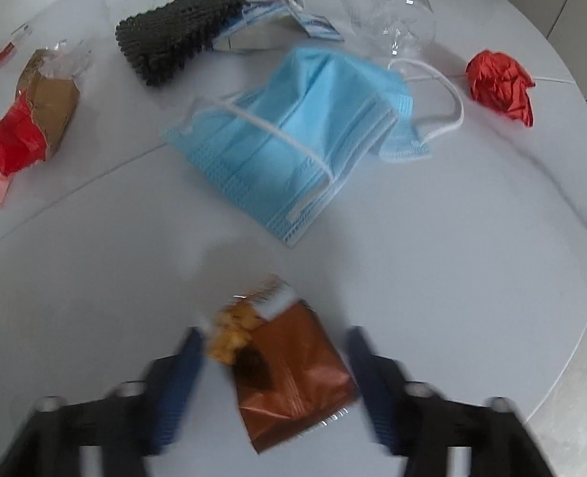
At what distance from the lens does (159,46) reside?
6.60 inches

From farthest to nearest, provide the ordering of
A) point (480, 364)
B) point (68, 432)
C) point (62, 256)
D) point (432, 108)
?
point (432, 108)
point (62, 256)
point (480, 364)
point (68, 432)

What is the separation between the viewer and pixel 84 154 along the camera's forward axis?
0.166 metres

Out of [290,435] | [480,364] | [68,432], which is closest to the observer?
[68,432]

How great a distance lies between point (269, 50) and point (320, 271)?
0.176m

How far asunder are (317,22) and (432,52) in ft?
0.340

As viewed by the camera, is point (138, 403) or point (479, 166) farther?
point (479, 166)

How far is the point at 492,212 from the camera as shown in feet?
0.481

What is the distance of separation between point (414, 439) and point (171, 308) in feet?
0.387

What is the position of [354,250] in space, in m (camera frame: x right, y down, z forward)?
(0.029, 0.006, 0.139)

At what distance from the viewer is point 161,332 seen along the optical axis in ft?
0.414

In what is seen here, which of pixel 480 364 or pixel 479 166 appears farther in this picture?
pixel 479 166

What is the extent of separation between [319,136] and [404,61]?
0.456ft

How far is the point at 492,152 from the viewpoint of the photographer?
0.162 m

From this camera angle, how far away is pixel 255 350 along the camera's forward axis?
10.6 cm

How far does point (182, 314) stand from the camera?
129mm

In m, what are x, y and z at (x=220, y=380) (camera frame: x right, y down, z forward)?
(-0.033, 0.065, 0.119)

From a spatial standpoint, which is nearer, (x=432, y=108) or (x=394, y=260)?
(x=394, y=260)

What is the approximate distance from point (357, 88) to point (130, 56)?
191mm

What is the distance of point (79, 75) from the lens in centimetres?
20.5

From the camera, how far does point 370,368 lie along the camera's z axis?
0.092 metres

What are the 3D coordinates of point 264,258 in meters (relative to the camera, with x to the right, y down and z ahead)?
(-0.014, 0.009, 0.138)

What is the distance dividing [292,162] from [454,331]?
0.114 metres
